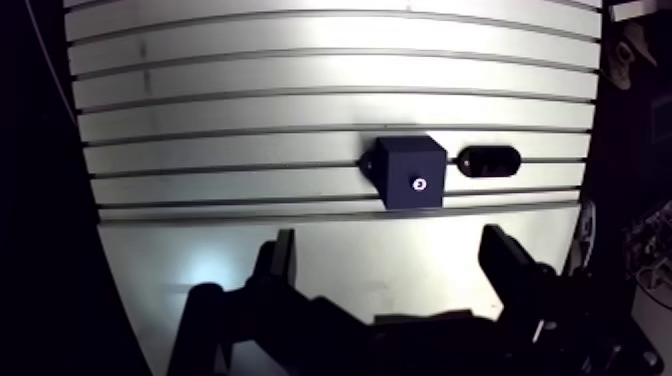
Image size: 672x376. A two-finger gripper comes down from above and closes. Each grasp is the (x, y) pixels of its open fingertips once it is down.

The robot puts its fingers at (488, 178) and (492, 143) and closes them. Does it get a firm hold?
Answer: Yes

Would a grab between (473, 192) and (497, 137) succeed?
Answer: Yes

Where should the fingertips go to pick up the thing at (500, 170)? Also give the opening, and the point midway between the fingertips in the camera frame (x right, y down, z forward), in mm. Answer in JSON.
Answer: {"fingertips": [[480, 183], [503, 138]], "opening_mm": 75, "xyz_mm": [247, -44, 515]}

